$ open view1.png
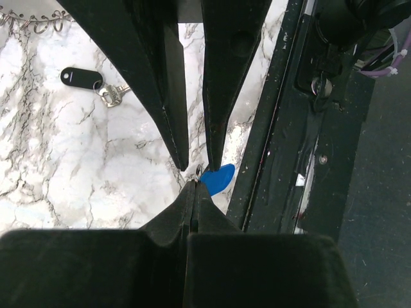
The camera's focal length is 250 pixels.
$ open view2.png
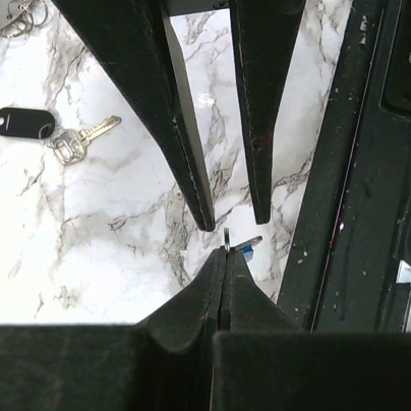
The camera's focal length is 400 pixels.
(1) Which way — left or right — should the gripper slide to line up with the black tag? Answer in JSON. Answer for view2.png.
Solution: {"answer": "left"}
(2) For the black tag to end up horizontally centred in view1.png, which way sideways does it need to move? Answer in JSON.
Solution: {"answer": "right"}
